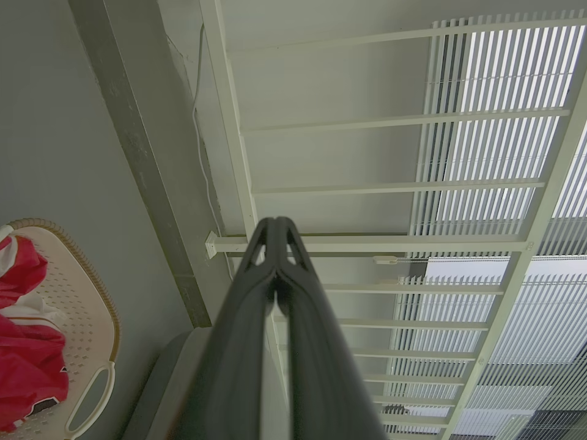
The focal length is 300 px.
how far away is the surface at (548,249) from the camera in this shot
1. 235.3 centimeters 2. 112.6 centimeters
2. 112.6 centimeters
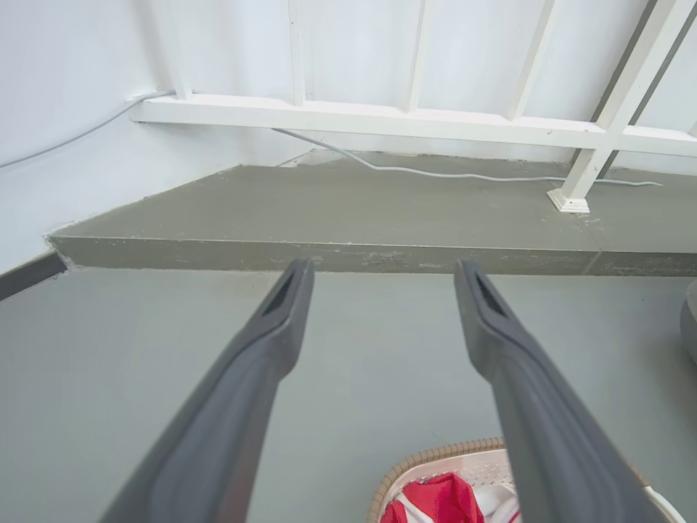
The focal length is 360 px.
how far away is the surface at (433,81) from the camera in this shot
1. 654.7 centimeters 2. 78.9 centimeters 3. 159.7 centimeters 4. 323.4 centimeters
2. 78.9 centimeters
